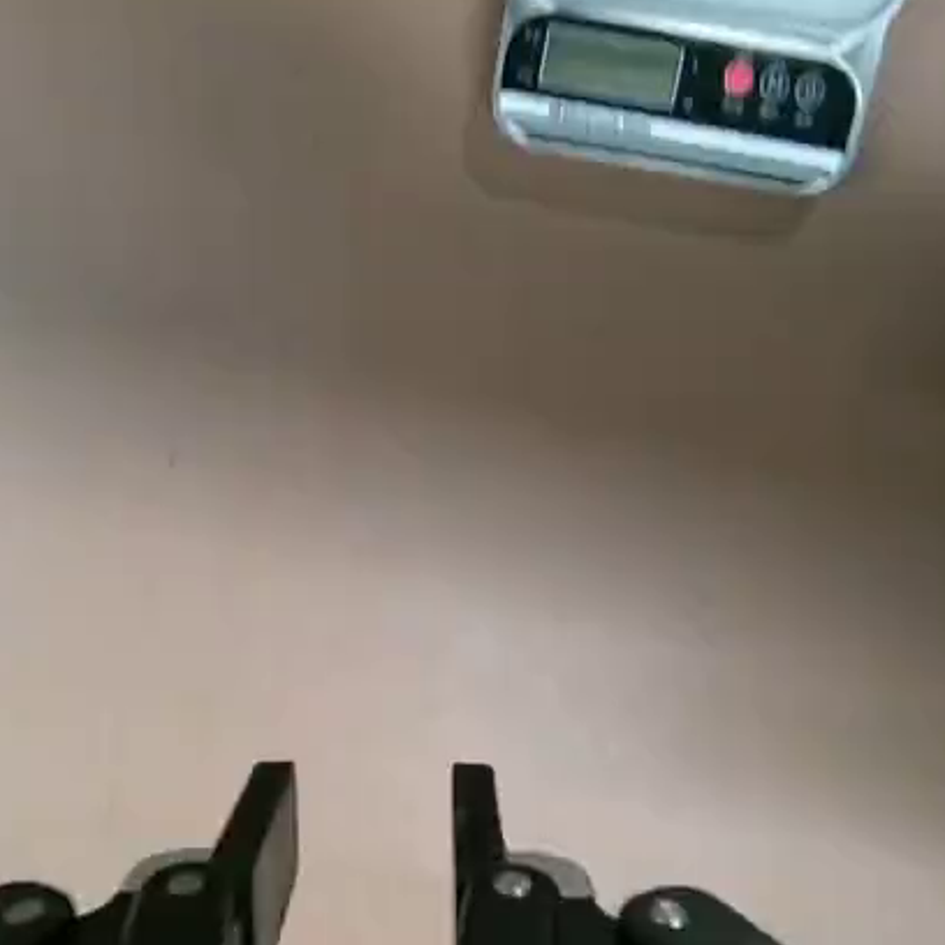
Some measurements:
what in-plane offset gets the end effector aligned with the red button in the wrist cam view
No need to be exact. 5 inches to the right, then 8 inches up.
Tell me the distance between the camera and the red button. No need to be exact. 14 inches.
